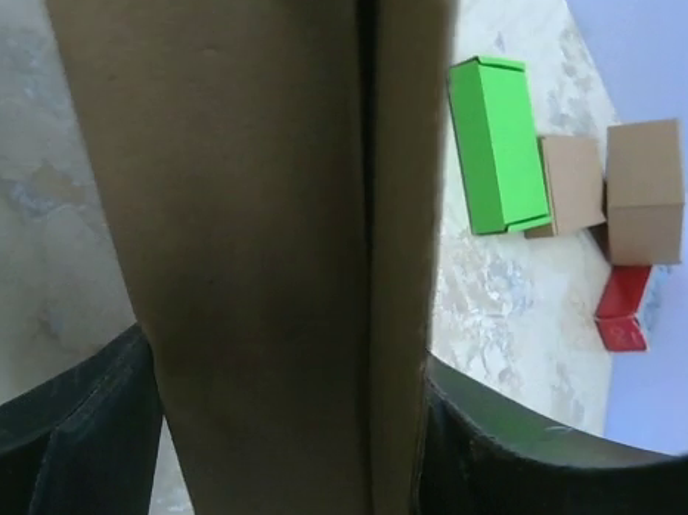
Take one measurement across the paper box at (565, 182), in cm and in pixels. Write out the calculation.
Physical size ≈ 8.7 cm
Endpoints: (565, 136), (565, 233)
Size in the image = 233 - 136 = 97 px
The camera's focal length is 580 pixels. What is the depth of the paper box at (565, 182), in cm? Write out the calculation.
Distance = focal length · physical size / size in the image = 580 · 8.7 / 97 = 52.0 cm
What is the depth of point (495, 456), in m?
0.064
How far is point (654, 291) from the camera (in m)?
0.603
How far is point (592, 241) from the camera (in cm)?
60.3
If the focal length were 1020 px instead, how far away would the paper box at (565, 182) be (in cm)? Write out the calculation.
Distance = focal length · physical size / size in the image = 1020 · 8.7 / 97 = 91.5 cm
